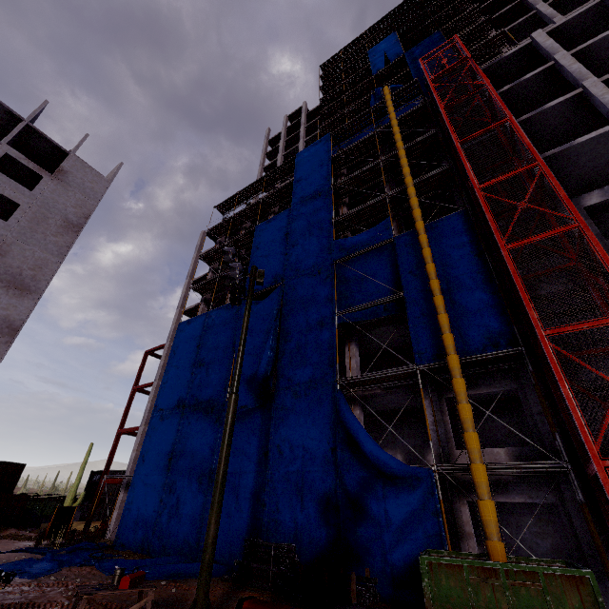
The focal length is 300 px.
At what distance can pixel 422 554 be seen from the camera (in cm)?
829

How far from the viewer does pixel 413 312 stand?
14875mm

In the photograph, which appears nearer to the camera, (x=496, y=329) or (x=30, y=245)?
(x=496, y=329)

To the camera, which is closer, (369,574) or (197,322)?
(369,574)

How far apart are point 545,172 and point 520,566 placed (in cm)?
1442

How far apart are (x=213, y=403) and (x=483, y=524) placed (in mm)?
15636

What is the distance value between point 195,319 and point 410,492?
20803 millimetres

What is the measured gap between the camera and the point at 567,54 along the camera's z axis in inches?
762

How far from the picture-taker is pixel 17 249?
83.7 ft

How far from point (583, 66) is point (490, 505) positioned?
27.6 meters

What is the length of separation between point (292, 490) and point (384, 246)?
45.7 ft

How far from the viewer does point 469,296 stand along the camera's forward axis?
1369 cm

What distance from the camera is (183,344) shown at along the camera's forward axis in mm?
25375

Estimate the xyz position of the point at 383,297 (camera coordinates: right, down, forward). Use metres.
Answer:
(4.37, -0.40, 16.97)

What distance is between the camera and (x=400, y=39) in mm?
41281

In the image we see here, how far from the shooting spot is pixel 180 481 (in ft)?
59.7

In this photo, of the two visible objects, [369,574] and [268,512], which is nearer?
[369,574]

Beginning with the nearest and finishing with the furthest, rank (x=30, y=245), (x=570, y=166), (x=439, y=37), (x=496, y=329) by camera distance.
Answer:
(x=496, y=329) → (x=570, y=166) → (x=30, y=245) → (x=439, y=37)

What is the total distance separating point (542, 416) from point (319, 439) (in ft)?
30.0

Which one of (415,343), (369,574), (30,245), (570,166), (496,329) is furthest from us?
(30,245)

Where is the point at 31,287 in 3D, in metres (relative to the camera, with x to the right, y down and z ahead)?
(-22.91, -1.40, 25.59)

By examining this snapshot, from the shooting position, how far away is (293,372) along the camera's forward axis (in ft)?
56.7

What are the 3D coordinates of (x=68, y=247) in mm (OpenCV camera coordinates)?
(-22345, -5372, 28891)
